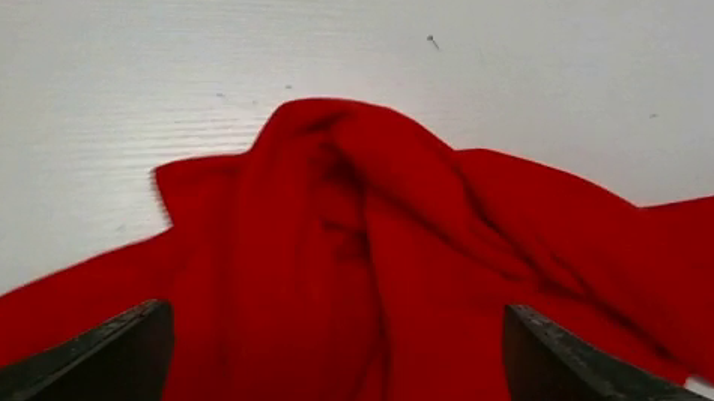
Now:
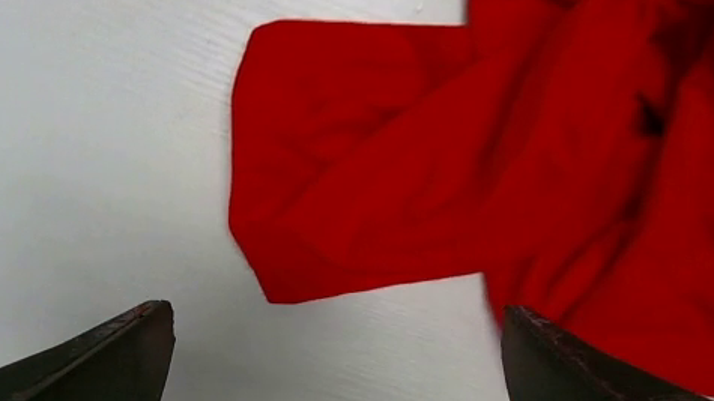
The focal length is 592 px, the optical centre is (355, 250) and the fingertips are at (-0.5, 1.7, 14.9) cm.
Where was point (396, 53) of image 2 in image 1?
[118, 277]
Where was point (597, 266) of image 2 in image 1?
[379, 387]
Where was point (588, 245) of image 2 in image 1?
[365, 369]
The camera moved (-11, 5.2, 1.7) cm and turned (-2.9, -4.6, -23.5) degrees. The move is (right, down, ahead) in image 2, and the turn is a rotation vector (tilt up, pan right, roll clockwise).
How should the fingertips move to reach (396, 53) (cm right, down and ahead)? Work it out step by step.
Same point in image 1: (118, 277)
Lens distortion: small
Without the rotation = (118, 277) rotated by (2.9, 4.6, 23.5) degrees = (184, 163)
Shift in x = 184 - 396 = -212 px
Pixels from centre = 184 - 355 = -171 px
Depth = (focal length * move right - pixels from centre * move ahead) / shift = (592 * (-11) - (-171) * 1.7) / (-212) = (-6512 - (-290.7)) / (-212) = -6221.3 / (-212) = 29.3 cm
Right of the camera = (x - centre x) * depth / focal length = (396 - 355) * 29.3 / 592 = 2.0 cm
Down from the camera = (y - centre y) * depth / focal length = (53 - 250) * 29.3 / 592 = -9.8 cm
Offset = (right, down, depth) - fingertips = (2.0, -9.8, 29.3) - (-0.5, 1.7, 14.9) = (2.5, -11.5, 14.4) cm
Between the fingers? no
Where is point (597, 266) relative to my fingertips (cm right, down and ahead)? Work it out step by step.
Same point in image 1: (379, 387)
Lens distortion: small
Without the rotation = (379, 387) rotated by (2.9, 4.6, 23.5) degrees = (375, 365)
Shift in x = 375 - 597 = -222 px
Pixels from centre = 375 - 355 = 20 px
Depth = (focal length * move right - pixels from centre * move ahead) / shift = (592 * (-11) - 20 * 1.7) / (-222) = (-6512 - 34) / (-222) = -6546 / (-222) = 29.5 cm
Right of the camera = (x - centre x) * depth / focal length = (597 - 355) * 29.5 / 592 = 12.1 cm
Down from the camera = (y - centre y) * depth / focal length = (266 - 250) * 29.5 / 592 = 0.8 cm
Offset = (right, down, depth) - fingertips = (12.1, 0.8, 29.5) - (-0.5, 1.7, 14.9) = (12.6, -0.9, 14.6) cm
Between the fingers? no
